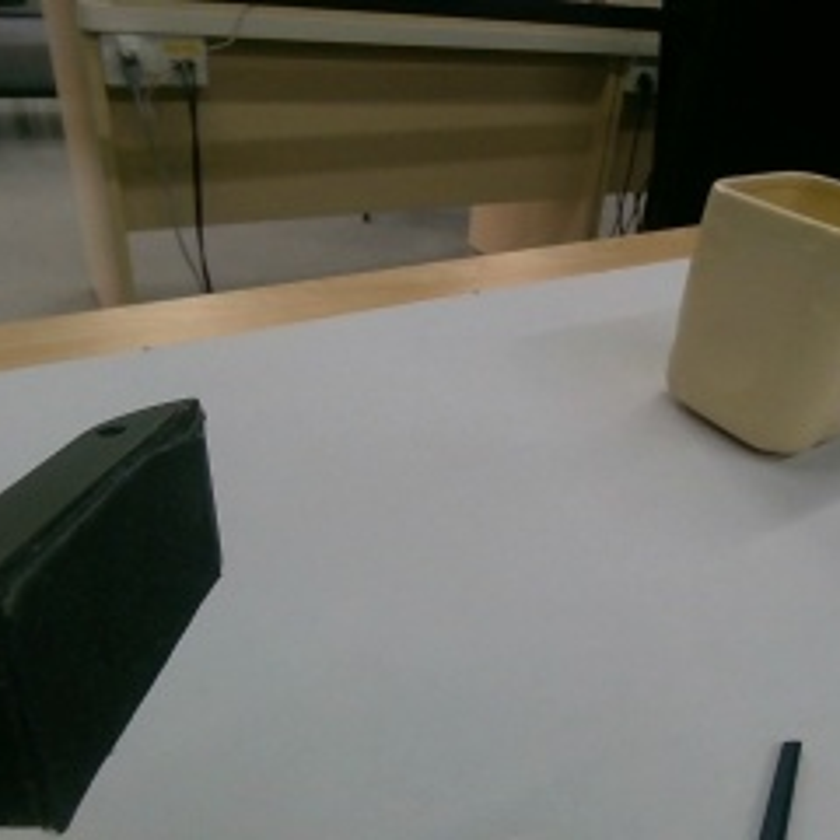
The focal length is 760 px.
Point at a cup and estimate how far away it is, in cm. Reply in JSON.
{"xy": [817, 250], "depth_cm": 30.6}
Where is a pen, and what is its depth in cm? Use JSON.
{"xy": [778, 799], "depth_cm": 20.8}
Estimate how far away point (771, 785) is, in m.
0.214
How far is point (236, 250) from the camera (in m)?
2.371
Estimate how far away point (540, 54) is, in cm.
175.3
